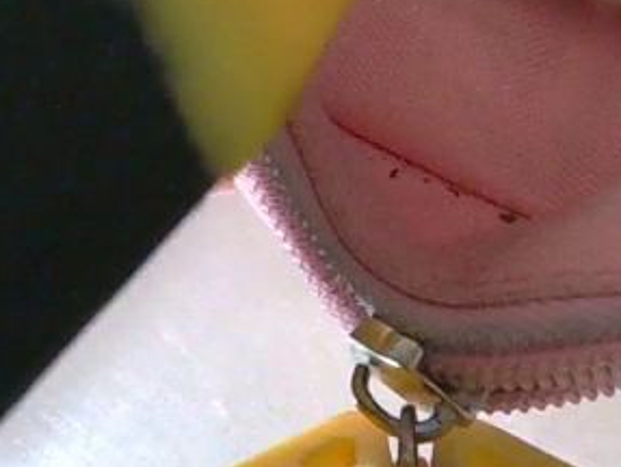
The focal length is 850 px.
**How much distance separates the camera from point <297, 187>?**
about 9.8 cm

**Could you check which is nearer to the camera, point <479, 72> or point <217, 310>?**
point <479, 72>

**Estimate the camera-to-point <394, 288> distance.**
about 9.6 cm

